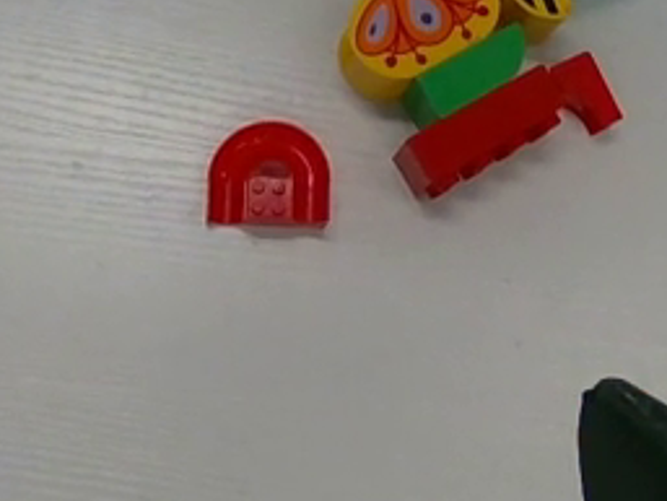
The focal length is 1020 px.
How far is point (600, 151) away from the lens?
16.81 inches

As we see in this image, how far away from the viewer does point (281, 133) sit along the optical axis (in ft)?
1.30

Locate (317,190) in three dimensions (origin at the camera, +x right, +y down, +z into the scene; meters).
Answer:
(-0.006, -0.023, 0.392)

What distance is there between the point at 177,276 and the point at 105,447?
7.2cm

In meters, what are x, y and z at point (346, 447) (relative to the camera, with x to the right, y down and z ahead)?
(0.005, 0.077, 0.396)

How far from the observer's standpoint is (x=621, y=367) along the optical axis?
0.41 m

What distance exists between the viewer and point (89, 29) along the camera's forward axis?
408mm

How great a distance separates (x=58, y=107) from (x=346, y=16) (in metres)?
0.12

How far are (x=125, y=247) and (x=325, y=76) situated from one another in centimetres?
10.7

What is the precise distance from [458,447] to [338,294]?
7.7 cm

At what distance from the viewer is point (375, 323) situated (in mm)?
404

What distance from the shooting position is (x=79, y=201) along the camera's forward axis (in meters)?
0.40

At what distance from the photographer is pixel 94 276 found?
0.39 meters

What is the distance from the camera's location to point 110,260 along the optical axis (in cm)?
39.6

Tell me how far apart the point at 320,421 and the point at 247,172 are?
0.331ft

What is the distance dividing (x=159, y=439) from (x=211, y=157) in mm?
113

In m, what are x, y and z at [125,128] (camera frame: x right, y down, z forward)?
(-0.083, -0.048, 0.404)

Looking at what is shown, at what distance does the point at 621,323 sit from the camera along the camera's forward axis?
417mm
